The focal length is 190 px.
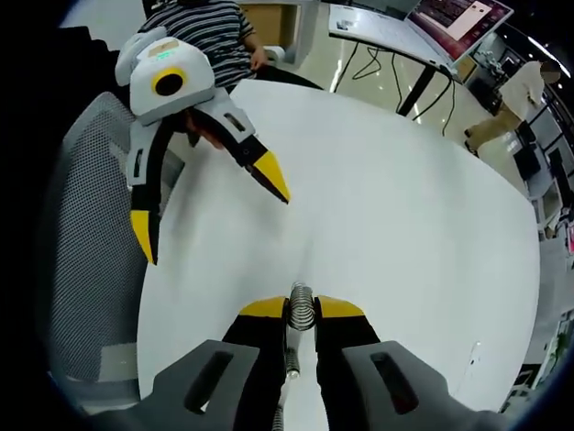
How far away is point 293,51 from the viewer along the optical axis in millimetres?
1358

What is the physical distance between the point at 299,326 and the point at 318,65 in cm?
218.5

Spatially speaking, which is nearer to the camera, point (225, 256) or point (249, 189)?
point (225, 256)

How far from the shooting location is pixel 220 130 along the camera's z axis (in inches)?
6.46

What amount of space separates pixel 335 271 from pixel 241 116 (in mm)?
197

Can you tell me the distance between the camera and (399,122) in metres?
0.313

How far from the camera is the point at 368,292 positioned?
211mm

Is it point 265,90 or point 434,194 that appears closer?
point 434,194

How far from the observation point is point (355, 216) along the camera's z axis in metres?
0.243

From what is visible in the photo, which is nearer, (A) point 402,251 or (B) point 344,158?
(A) point 402,251

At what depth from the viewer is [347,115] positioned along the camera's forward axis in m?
0.306

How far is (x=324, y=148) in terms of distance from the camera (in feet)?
0.908

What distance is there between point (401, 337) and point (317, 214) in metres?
0.208

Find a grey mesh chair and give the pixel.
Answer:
(94,271)

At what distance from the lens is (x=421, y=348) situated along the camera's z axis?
180 millimetres

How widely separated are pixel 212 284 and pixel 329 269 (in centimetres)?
14.1

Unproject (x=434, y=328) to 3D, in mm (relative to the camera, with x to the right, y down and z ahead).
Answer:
(219, 172, 190)

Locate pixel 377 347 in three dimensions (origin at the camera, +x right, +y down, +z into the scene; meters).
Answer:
(0.030, 0.045, 0.050)
